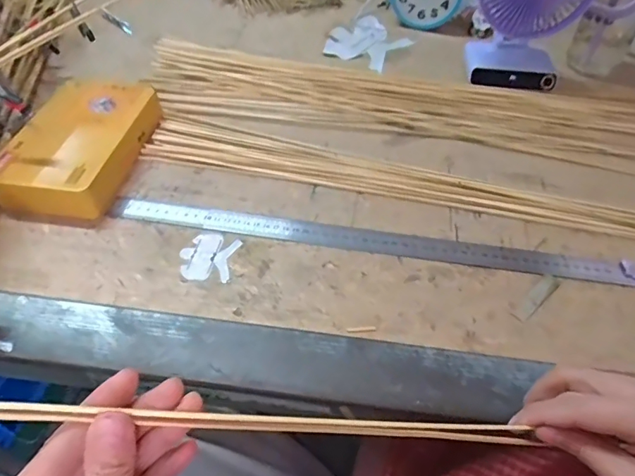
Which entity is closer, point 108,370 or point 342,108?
point 108,370

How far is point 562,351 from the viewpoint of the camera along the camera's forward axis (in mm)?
385

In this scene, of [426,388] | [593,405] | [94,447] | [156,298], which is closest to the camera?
[94,447]

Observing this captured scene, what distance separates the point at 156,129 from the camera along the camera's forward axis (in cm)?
55.3

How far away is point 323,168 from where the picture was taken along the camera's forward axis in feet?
1.709

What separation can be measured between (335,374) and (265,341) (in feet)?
0.211

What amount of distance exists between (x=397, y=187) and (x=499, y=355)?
20.9 cm

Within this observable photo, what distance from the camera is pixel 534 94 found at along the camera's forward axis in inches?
24.76

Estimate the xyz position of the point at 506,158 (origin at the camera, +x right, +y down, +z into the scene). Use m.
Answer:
(0.234, -0.099, 0.555)

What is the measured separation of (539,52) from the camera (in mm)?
640

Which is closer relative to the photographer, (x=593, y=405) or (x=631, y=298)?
(x=593, y=405)

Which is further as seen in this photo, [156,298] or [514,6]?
[514,6]

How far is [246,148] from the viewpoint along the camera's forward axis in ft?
1.795

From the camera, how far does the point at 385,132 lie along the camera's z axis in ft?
1.901

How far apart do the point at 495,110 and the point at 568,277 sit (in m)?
0.266

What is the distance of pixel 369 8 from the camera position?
773 mm

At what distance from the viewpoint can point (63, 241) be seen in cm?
45.7

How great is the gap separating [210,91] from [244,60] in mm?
82

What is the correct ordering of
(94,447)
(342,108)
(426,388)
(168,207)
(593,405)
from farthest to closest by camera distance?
1. (342,108)
2. (168,207)
3. (426,388)
4. (593,405)
5. (94,447)

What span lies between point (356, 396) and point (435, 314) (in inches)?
4.20

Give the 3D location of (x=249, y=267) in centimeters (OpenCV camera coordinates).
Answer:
(-6.3, 2.8, 43.7)

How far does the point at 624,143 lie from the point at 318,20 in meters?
0.499

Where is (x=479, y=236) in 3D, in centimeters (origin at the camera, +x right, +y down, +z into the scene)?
(16.8, -0.1, 46.6)
